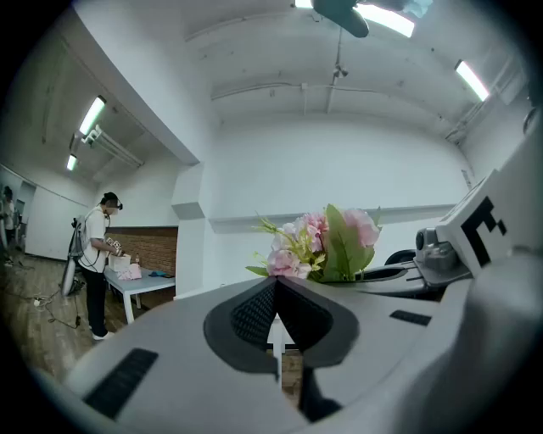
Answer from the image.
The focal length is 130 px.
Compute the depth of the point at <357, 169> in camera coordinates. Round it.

Depth: 1.2 m.

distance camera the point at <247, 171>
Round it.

About 1.3 m.

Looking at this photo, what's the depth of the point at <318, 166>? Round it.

Close to 1.3 m.

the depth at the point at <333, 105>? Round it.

I'd say 1.3 m.

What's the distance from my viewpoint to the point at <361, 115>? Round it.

Roughly 1.5 m.

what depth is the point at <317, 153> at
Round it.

Roughly 1.3 m from the viewpoint.

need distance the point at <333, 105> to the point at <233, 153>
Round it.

My estimate is 1.5 m.

